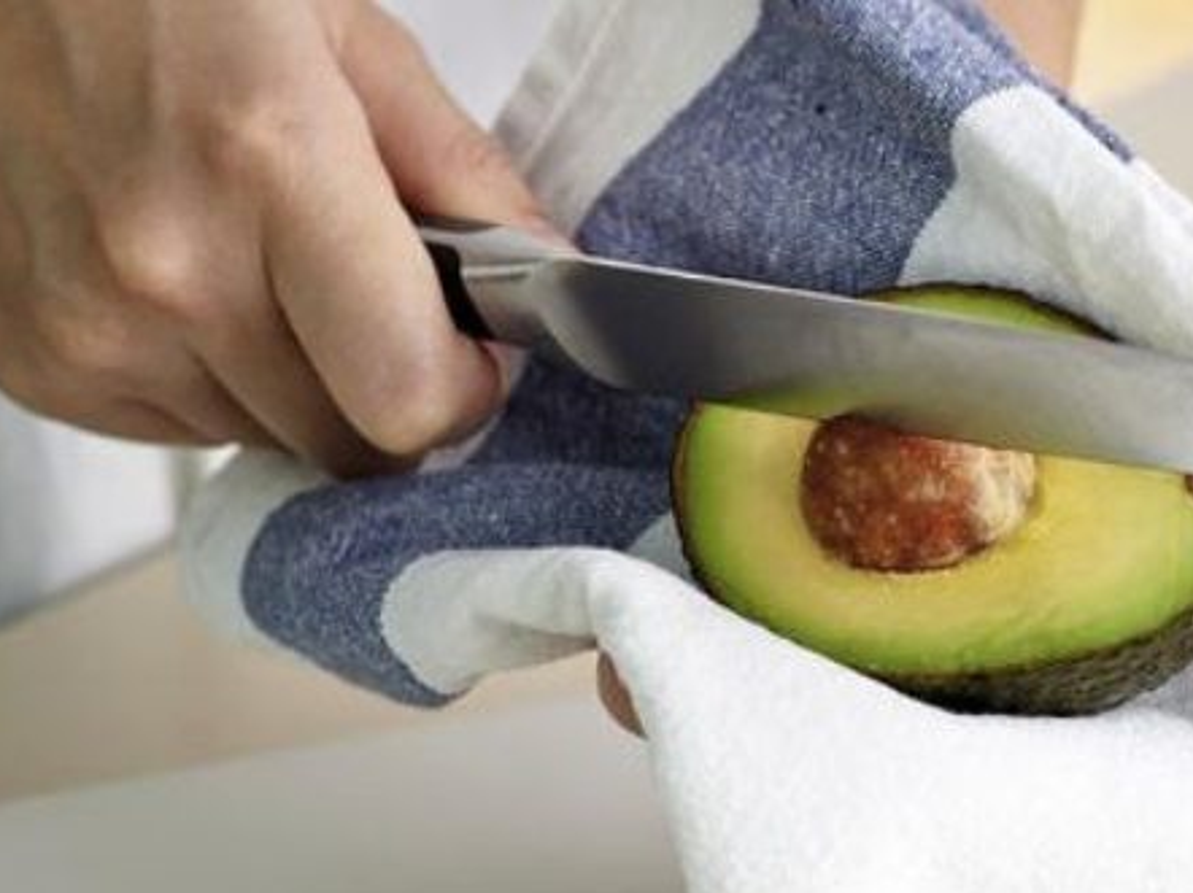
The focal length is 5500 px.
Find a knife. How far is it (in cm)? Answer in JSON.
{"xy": [970, 370], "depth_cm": 92.7}
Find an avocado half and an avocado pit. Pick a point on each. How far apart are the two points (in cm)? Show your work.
Avocado half: pixel (989, 605), depth: about 94.3 cm
Avocado pit: pixel (910, 495), depth: about 95.5 cm
Offset across the image: about 2.3 cm
Depth offset = 95.5 - 94.3 = 1.2 cm
Straight-line distance = sqrt(offset across the image^2 + depth offset^2) = sqrt(2.3^2 + 1.2^2) = 2.6 cm
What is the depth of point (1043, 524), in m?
0.952
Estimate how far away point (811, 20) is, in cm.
103.3
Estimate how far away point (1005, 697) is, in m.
0.952
